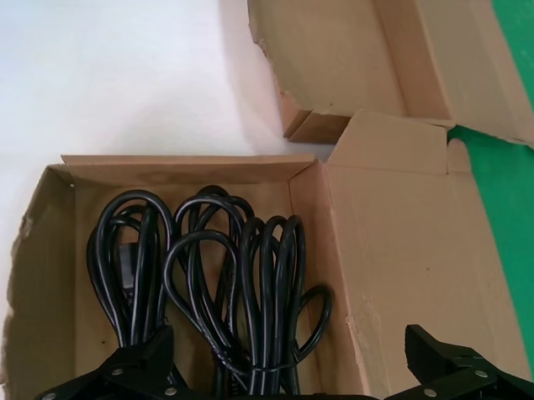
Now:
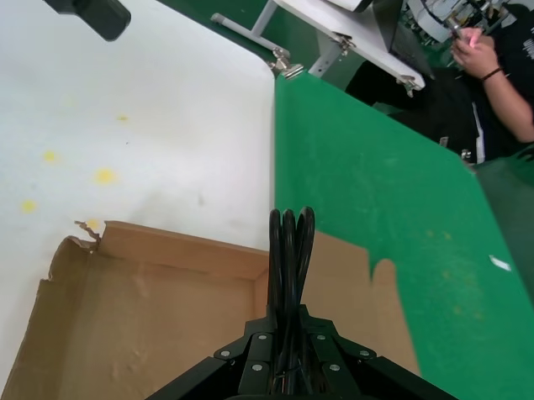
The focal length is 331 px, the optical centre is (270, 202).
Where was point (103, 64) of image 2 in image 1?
out of view
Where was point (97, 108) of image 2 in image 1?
out of view
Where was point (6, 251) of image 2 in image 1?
out of view
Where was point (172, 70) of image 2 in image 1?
out of view
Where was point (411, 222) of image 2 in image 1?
out of view
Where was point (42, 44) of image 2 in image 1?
out of view
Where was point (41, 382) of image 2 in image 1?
[259, 19]
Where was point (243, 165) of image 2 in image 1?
out of view
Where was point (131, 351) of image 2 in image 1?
[301, 21]
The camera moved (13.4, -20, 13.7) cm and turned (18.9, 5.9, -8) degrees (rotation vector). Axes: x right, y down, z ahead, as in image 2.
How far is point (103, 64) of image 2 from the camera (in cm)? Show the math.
Same point in image 1: out of view, so can't triangulate
Depth by eye: about 43.2 cm
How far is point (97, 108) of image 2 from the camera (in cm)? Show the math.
Same point in image 1: out of view, so can't triangulate
Depth by eye: about 39.3 cm
